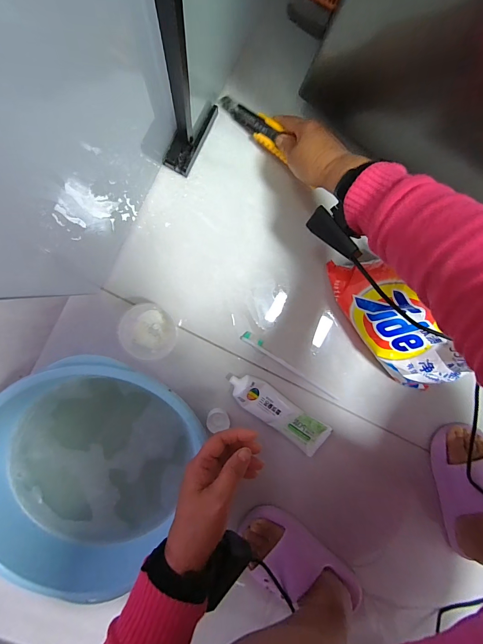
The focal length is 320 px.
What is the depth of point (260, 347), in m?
0.487
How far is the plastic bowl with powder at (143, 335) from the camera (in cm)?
44.4
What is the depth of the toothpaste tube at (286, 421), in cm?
48.8
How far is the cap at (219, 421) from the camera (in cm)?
48.3
